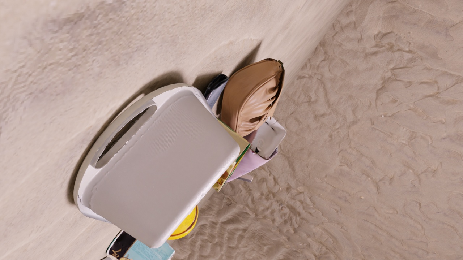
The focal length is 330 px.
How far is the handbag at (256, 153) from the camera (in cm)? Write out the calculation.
Edges: (268, 117), (229, 181)
Real size ≈ 20.8 cm
Size in pixels = √((268 − 229)² + (181 − 117)²) = 75 px
Depth = focal length × real size / size in pixels = 330 × 20.8 / 75 = 91.5 cm
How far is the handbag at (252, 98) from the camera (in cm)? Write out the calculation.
Edges: (270, 58), (242, 136)
Real size ≈ 18.7 cm
Size in pixels = √((270 − 242)² + (136 − 58)²) = 83 px
Depth = focal length × real size / size in pixels = 330 × 18.7 / 83 = 74.3 cm
